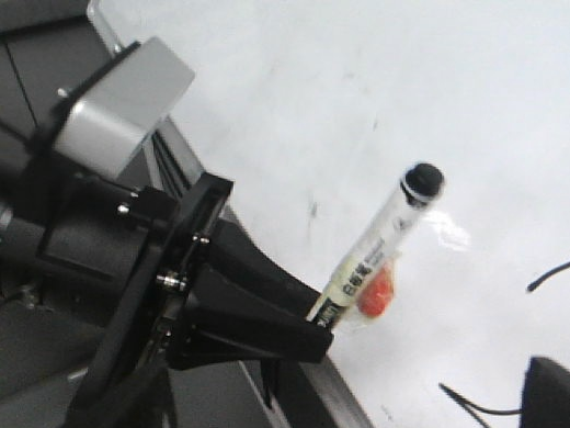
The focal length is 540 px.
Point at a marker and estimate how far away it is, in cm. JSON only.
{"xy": [419, 189], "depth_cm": 19.5}
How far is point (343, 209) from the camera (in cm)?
38.0
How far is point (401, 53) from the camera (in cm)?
37.6
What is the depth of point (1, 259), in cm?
21.2
